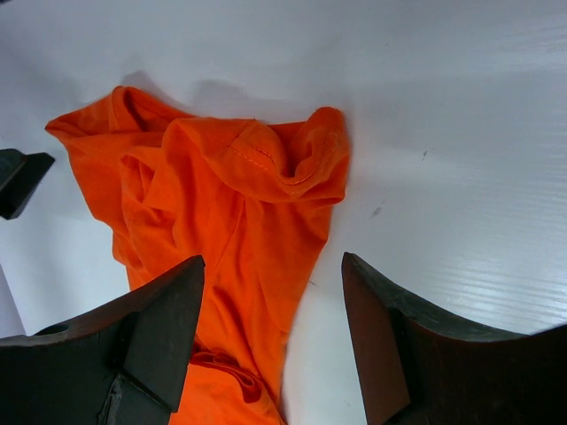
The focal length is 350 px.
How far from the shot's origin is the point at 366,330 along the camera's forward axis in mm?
107

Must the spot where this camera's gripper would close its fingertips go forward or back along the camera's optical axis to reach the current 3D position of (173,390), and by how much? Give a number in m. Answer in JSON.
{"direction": "back", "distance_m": 0.042}

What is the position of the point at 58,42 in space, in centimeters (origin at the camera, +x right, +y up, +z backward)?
(-21.9, 16.8, -33.5)

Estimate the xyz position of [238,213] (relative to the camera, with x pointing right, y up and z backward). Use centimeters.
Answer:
(-3.3, 0.1, -24.7)

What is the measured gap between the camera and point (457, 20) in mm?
165

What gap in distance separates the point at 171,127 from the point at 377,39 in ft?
0.45

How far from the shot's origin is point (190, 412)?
1.177 feet

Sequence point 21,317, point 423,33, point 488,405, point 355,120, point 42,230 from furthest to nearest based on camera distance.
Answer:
point 21,317 → point 42,230 → point 355,120 → point 423,33 → point 488,405

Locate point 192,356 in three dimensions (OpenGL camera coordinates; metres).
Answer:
(-0.088, -0.135, -0.332)

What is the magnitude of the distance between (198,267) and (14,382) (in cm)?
8.6

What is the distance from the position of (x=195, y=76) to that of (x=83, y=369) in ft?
0.79

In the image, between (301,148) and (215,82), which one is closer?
(301,148)

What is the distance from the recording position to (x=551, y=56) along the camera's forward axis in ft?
0.50

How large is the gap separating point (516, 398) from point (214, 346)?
30.5 centimetres

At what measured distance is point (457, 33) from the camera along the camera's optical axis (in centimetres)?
16.7

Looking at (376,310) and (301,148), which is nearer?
(376,310)

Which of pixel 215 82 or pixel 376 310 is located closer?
pixel 376 310

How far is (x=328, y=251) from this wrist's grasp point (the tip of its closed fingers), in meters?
0.10

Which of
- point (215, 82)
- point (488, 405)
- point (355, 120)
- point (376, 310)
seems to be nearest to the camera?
point (488, 405)

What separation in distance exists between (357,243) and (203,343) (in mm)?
181

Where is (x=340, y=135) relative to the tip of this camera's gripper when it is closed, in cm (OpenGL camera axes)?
(3.6, 6.3, -4.3)

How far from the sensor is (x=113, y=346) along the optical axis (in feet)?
0.23

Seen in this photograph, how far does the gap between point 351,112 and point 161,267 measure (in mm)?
199

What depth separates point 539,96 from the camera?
15.7 centimetres

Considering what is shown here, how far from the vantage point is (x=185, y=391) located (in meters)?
0.34

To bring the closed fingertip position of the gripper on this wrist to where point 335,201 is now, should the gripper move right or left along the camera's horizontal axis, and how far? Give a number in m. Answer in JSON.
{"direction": "right", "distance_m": 0.036}

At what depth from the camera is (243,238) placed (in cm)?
25.3
